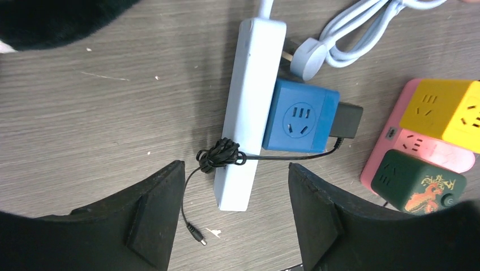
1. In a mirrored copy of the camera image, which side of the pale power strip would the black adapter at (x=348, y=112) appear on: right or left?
Left.
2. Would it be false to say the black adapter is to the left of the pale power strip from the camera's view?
Yes.
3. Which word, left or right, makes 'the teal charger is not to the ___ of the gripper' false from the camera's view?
Right.
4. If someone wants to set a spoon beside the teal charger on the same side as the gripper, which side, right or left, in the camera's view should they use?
Left.
